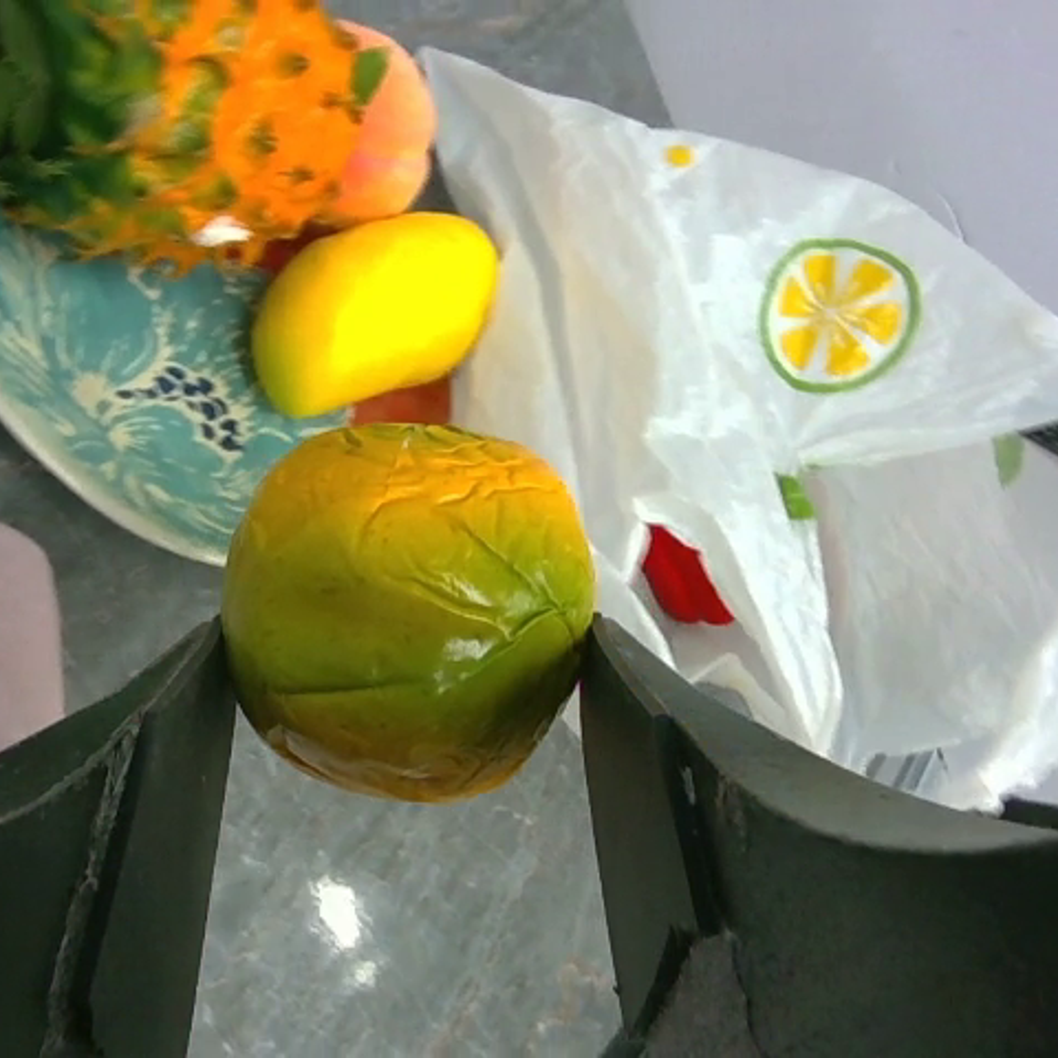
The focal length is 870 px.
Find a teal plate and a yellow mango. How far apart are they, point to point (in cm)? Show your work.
Teal plate: at (111, 364), depth ≈ 27.6 cm
Yellow mango: at (380, 307), depth ≈ 30.3 cm
Offset across the image ≈ 8.9 cm
Depth offset = 30.3 − 27.6 = 2.7 cm
Distance = √(offset across the image² + depth offset²) = √(8.9² + 2.7²) = 9.3 cm
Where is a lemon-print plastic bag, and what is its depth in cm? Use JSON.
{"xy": [728, 318], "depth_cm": 33.9}
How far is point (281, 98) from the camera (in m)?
0.23
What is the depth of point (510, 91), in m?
0.40
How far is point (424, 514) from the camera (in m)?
0.12
